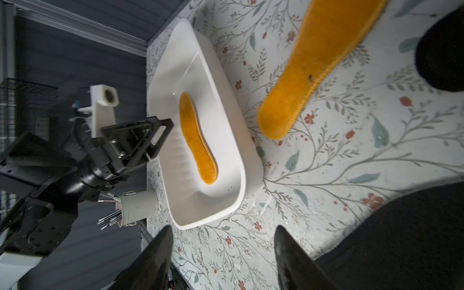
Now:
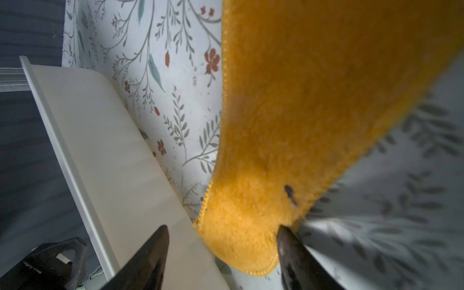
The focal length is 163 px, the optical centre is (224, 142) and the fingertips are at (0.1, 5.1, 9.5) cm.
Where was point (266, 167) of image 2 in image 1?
[304, 69]
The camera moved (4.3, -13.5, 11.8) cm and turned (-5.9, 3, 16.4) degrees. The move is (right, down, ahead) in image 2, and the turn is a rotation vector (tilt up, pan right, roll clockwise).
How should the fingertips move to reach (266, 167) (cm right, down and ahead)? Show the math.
Same point in image 1: (304, 69)
Lens distortion: small, but non-square pixels can throw off triangulation
Depth by eye ≈ 8.8 cm
Right of the camera = (x - centre x) · depth / focal length = (266 - 224) · 8.8 / 163 = 2.3 cm
Down from the camera = (y - centre y) · depth / focal length = (167 - 142) · 8.8 / 163 = 1.3 cm
Offset = (right, down, depth) - fingertips = (2.3, 1.3, 8.8) - (0.1, 5.1, 9.5) = (2.2, -3.8, -0.7) cm
Between the fingers? no
